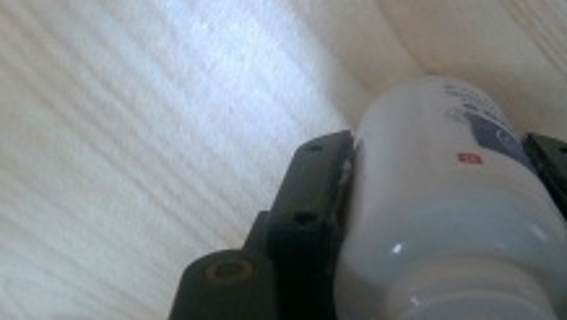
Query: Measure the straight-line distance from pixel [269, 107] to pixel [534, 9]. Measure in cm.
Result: Approximately 5.7 cm
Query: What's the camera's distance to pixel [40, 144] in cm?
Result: Approximately 13.5 cm
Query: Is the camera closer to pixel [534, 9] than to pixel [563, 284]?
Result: No
